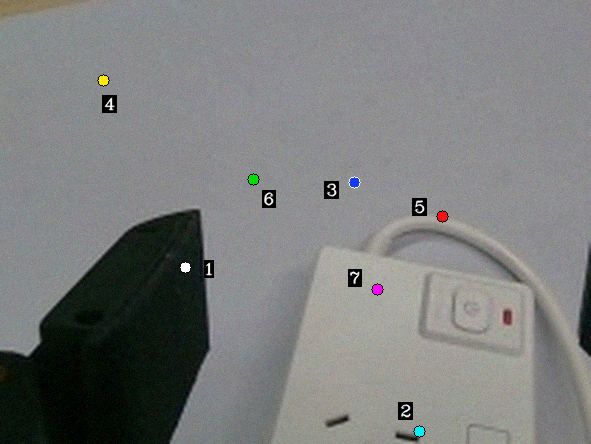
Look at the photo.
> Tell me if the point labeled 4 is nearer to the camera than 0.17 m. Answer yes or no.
no
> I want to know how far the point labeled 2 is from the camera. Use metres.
The depth is 0.195 m.
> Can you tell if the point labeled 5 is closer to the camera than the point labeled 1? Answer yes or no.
no
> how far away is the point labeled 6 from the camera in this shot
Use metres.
About 0.296 m.
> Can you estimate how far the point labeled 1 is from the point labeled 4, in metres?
I'd say 0.268 m.
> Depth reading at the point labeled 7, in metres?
Around 0.229 m.
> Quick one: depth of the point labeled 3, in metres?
Close to 0.296 m.
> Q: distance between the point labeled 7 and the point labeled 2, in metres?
They're about 0.056 m apart.
